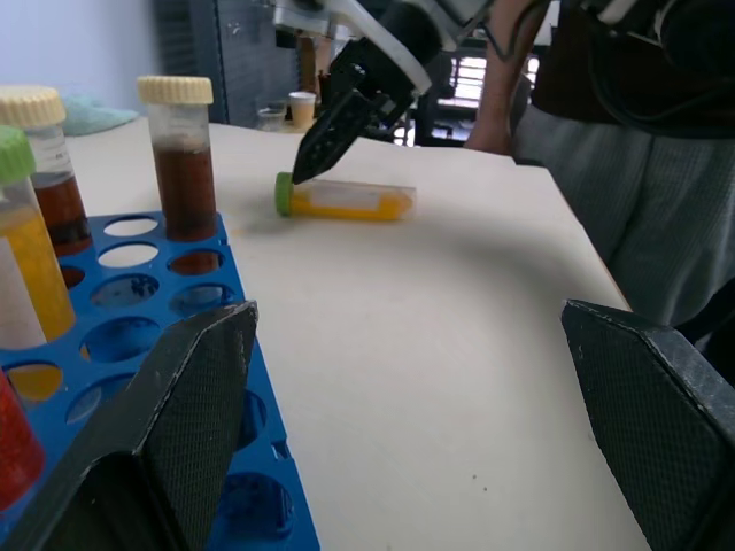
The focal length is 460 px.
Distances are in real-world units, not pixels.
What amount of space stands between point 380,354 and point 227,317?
158 millimetres

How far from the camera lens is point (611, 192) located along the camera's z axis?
26.97 inches

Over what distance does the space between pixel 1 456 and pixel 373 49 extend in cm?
29.0

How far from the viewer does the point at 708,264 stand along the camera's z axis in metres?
0.688

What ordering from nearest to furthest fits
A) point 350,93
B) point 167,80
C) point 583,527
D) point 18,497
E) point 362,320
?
point 18,497 → point 583,527 → point 167,80 → point 362,320 → point 350,93

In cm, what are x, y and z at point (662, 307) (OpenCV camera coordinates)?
(48.9, 4.8, 73.6)

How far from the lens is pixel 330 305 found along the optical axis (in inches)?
10.67

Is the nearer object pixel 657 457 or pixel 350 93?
pixel 657 457

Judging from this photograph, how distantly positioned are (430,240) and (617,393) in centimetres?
27.7

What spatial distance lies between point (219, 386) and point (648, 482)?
7.2 centimetres

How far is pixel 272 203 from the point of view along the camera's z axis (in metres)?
0.394

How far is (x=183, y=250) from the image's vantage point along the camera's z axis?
24.2cm

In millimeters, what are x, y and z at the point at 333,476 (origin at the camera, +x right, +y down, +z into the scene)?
(-13, 78, 175)

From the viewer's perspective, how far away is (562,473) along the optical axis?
181 millimetres

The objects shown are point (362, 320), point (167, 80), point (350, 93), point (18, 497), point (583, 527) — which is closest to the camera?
point (18, 497)

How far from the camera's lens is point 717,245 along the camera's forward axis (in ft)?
2.189

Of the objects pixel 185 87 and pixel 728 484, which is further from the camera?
pixel 185 87

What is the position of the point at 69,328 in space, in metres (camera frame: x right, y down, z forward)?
(-0.120, 0.021, 0.181)

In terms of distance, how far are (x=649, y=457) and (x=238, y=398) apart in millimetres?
72

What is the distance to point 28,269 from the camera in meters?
0.161

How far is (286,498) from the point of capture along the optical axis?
12.6 centimetres

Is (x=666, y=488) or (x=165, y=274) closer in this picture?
(x=666, y=488)

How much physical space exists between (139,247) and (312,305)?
0.105 metres
